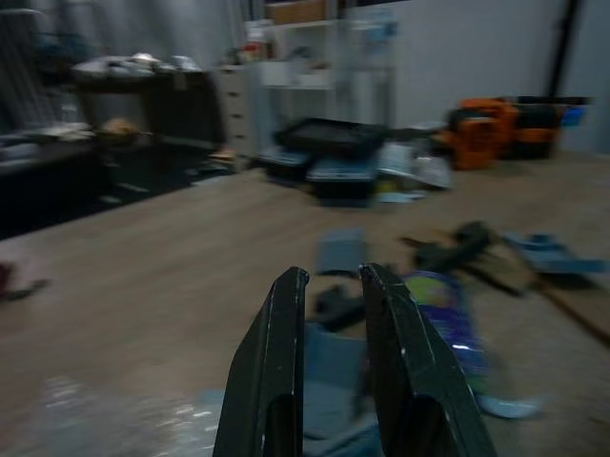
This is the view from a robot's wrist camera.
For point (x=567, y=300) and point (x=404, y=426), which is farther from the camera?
point (x=567, y=300)

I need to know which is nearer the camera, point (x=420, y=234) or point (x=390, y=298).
point (x=390, y=298)

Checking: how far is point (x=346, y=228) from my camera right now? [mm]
496 millimetres

